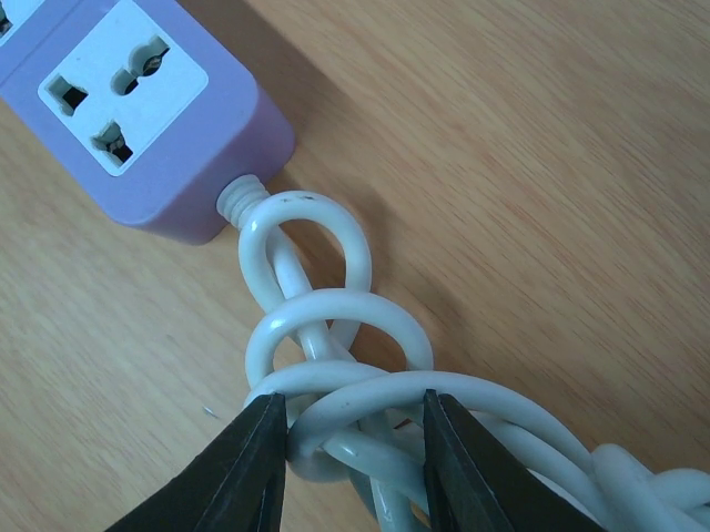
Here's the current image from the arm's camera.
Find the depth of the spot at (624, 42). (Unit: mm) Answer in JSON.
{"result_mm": 121}
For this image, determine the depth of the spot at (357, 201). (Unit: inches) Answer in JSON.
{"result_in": 5.0}
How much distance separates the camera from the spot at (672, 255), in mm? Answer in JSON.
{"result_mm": 115}
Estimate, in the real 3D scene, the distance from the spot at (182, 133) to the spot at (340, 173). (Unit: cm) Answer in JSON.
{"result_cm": 4.5}
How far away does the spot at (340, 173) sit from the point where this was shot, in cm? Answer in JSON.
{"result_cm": 12.8}
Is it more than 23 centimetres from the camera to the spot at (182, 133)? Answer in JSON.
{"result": false}
